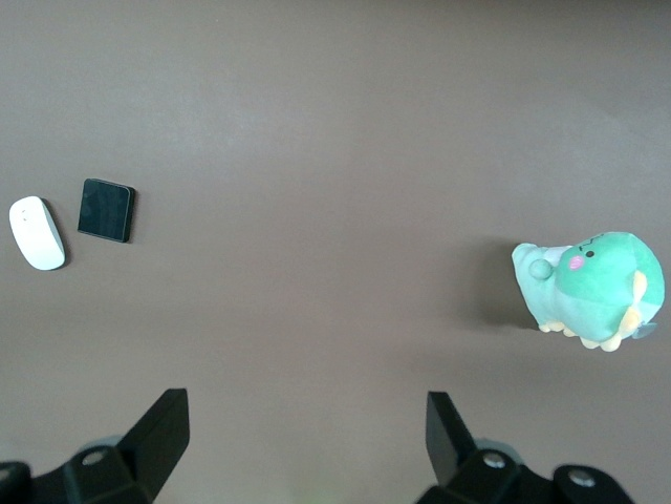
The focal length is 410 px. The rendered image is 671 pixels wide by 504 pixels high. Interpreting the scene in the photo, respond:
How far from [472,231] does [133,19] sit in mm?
580

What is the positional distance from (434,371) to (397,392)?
0.07 m

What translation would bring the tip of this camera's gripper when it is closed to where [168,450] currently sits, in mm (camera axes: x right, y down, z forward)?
(-46, 6, -30)

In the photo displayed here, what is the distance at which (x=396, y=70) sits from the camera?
1.878ft

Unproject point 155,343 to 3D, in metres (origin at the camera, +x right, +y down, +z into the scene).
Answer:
(-0.291, 0.144, 0.644)

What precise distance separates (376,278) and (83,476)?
52.9cm

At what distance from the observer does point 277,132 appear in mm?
592

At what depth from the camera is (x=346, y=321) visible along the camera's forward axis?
0.62m

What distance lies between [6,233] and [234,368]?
414mm

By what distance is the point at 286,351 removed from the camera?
0.64 m

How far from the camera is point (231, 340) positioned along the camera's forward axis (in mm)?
637

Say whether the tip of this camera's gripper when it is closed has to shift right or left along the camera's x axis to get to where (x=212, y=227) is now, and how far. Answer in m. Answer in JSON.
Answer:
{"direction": "left", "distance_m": 0.180}

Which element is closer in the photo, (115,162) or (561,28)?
(561,28)

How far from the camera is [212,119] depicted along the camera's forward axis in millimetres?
593

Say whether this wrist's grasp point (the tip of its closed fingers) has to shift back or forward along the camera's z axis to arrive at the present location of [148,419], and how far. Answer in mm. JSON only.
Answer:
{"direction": "back", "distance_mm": 39}

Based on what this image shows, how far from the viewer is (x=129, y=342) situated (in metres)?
0.65

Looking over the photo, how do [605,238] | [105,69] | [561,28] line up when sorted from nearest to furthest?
[605,238] < [561,28] < [105,69]

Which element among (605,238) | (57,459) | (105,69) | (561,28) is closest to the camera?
(605,238)

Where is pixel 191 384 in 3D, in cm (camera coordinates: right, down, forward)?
(-23.6, 21.1, 65.1)

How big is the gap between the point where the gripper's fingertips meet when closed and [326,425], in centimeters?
53.2

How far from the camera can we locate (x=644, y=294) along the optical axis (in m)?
0.42

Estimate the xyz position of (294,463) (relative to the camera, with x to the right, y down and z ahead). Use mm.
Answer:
(-72, 344, 661)

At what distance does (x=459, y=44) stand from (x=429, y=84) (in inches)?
2.65

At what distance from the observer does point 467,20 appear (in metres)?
0.56

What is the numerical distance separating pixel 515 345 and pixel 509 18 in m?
0.47

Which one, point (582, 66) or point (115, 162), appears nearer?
point (582, 66)

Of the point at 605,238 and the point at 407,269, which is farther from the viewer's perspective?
the point at 407,269
